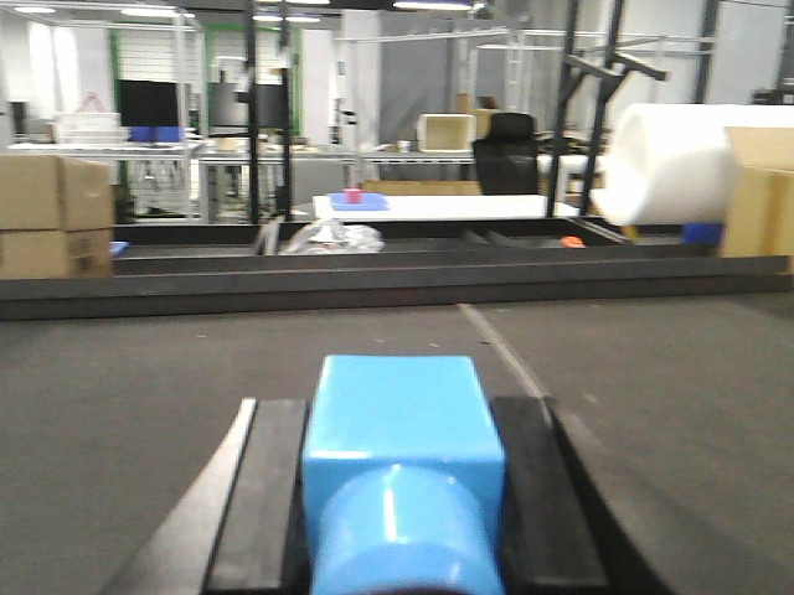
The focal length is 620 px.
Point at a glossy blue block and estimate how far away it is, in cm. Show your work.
Location: (403, 455)
Edge pixels: (303, 475), (503, 475)
Apparent size = 503 − 303 = 200 px
True size ≈ 2.9 cm
Distance = focal length × true size / apparent size = 620 × 2.9 / 200 = 9.0 cm
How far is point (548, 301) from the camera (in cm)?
122.0
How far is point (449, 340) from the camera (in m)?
1.024
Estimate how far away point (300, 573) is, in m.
0.083
